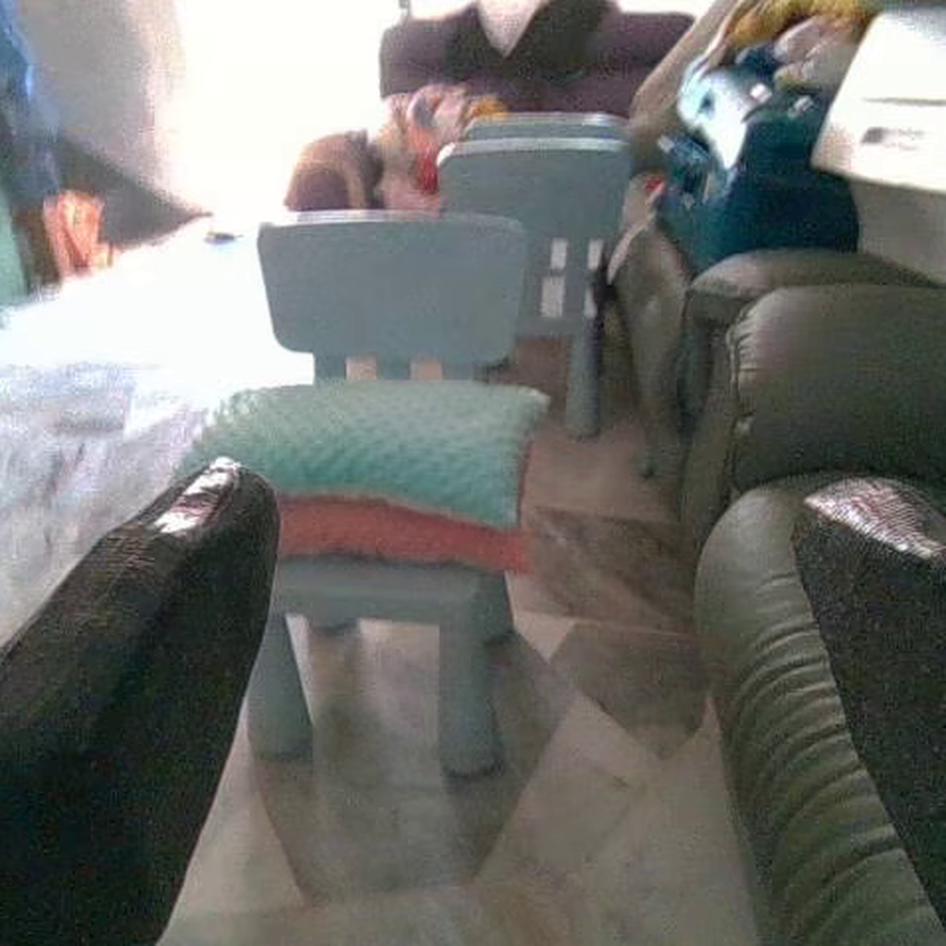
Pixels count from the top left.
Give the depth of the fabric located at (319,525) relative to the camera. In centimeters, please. 95.3 cm
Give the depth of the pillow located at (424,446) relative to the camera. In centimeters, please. 91.5 cm
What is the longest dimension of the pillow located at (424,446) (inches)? 15.6 in
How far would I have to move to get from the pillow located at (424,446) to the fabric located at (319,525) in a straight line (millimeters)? 163 mm
